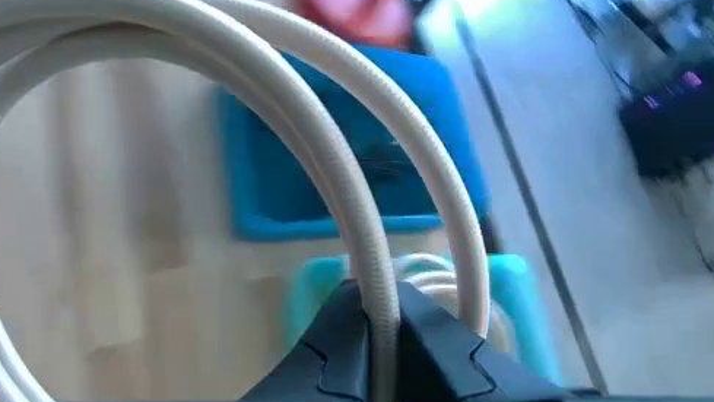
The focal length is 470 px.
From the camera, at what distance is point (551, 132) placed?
2.362 meters

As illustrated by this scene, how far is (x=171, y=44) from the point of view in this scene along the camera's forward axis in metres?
0.087

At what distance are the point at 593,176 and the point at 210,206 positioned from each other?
2.385 metres

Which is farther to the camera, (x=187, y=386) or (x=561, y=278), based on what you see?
(x=561, y=278)

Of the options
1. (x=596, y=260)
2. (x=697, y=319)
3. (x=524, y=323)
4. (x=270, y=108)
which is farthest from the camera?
(x=697, y=319)

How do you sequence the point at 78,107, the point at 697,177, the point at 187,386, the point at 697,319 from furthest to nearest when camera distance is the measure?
the point at 697,177 → the point at 697,319 → the point at 78,107 → the point at 187,386

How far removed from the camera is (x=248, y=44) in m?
0.082

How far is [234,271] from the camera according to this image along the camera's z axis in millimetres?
394

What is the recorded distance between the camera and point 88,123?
1.240 feet

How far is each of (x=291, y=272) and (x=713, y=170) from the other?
298.0 cm

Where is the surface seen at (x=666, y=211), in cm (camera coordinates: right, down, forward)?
(167.3, 5.8, 261.2)

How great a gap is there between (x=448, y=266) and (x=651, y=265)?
92.99 inches

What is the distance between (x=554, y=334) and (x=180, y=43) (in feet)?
6.503

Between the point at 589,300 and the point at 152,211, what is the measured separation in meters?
2.026

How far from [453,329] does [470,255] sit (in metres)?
0.026

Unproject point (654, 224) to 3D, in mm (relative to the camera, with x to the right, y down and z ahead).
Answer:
(1544, 124, 2501)

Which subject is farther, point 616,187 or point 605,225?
point 616,187

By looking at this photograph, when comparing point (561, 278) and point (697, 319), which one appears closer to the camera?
point (561, 278)

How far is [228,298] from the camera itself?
1.256 ft

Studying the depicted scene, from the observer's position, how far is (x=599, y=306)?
2.019m

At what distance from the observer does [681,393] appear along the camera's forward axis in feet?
6.777

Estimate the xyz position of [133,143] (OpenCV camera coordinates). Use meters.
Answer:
(-0.188, -0.048, 0.391)

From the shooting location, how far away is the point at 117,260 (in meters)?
0.350
